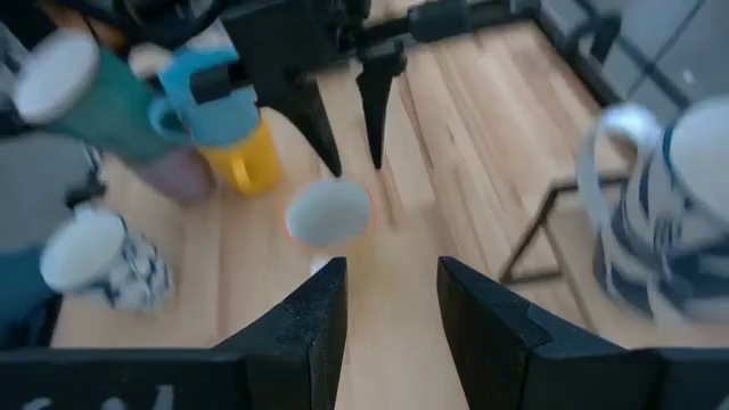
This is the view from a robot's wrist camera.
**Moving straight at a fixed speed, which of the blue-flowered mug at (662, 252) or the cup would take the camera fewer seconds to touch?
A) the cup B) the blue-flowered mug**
B)

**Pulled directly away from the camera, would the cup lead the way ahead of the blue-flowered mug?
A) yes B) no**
A)

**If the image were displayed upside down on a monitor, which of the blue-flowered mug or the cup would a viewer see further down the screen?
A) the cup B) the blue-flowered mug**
A)

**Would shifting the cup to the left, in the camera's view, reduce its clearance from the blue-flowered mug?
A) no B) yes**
A)

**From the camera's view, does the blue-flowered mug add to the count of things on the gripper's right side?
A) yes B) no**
A)

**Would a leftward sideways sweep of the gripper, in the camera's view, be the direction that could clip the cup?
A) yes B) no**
A)

